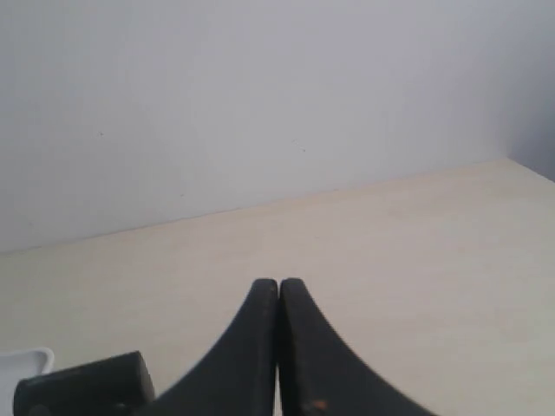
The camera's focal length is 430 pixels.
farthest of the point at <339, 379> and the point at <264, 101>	the point at <264, 101>
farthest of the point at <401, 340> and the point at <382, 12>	the point at <382, 12>
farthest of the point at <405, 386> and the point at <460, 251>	the point at <460, 251>
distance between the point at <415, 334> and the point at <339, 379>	36.3 cm
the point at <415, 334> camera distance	39.9 cm
